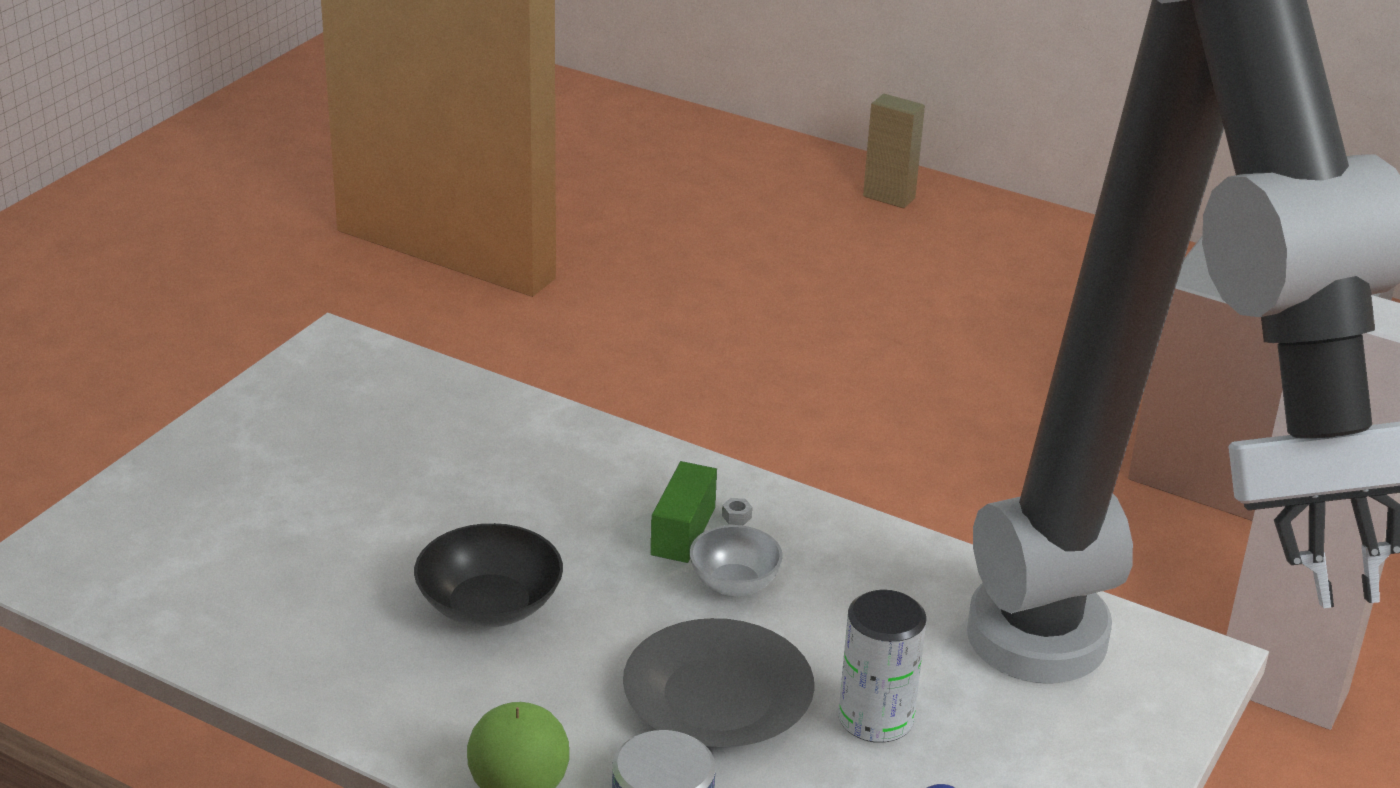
distance between the can seen at x=881, y=665 and the plate seen at x=719, y=681	0.17 m.
camera depth of the point at x=1353, y=376	1.42 m.
the nut seen at x=737, y=511 distance from the bowl seen at x=488, y=574	0.25 m.
the plate seen at x=719, y=681 z-depth	1.85 m.
greater camera distance (the point at x=227, y=339, the bowl seen at x=488, y=574)	The point at x=227, y=339.
real distance the point at x=441, y=231 to the point at x=740, y=661	2.32 m.
depth order the nut seen at x=737, y=511 vs the can seen at x=881, y=665 - farther	The nut.
the point at x=1176, y=750 camera range	1.80 m.
